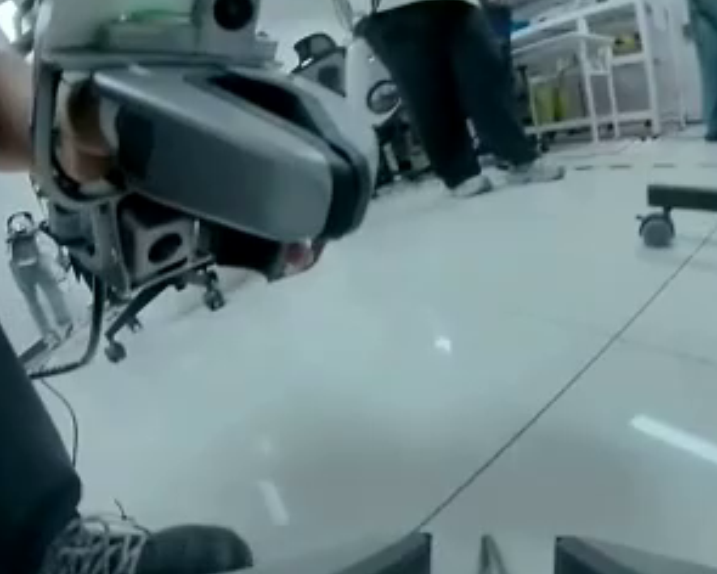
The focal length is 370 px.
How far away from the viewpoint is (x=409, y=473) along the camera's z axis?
10.30 inches

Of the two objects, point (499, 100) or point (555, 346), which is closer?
point (555, 346)

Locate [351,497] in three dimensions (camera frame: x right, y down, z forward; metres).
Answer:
(-0.014, 0.161, 0.262)

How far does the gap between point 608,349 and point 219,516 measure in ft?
1.320

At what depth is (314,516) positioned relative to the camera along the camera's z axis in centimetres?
25.8

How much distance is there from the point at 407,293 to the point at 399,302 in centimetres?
3.9

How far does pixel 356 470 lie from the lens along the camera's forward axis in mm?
289

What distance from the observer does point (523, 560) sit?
0.156 meters

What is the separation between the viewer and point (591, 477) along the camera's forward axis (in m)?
0.182

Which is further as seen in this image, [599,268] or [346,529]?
[599,268]

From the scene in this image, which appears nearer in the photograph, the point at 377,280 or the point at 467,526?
the point at 467,526

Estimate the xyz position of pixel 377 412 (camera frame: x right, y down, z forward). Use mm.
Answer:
(15, 122, 352)

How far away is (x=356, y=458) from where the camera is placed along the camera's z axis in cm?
30.2

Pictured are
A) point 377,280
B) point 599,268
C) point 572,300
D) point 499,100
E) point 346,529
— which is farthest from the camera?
point 499,100

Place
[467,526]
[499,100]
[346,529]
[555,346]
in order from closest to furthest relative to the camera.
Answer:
[467,526] → [346,529] → [555,346] → [499,100]

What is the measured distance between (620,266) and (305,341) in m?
0.499

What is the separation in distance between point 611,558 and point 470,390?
27.3 centimetres

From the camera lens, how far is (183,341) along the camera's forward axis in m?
0.889

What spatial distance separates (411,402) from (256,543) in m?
0.187

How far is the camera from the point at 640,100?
7.581 feet

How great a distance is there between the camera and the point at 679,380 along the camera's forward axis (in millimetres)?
218

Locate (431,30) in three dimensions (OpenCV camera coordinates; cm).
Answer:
(20.6, -96.0, 126.6)

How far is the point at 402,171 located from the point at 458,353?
7.891ft
